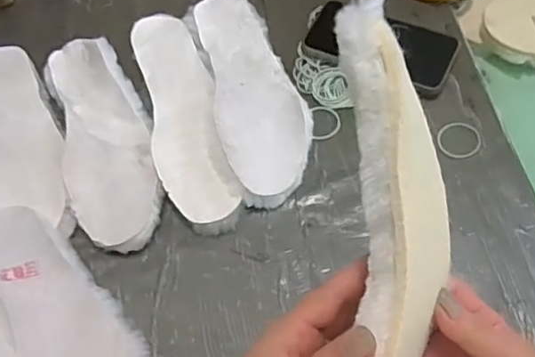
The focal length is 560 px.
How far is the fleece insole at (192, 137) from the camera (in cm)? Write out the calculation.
Edges: (156, 15), (211, 233)
Real size ≈ 23.0 cm
Size in the image = sqrt((211 - 156)^2 + (233 - 15)^2) = 225 px
Distance from the camera = focal length * real size / size in the image = 560 * 23.0 / 225 = 57.2 cm
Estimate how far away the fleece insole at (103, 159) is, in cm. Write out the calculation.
Edges: (87, 38), (126, 253)
Real size ≈ 22.4 cm
Size in the image = sqrt((126 - 87)^2 + (253 - 38)^2) = 219 px
Distance from the camera = focal length * real size / size in the image = 560 * 22.4 / 219 = 57.3 cm
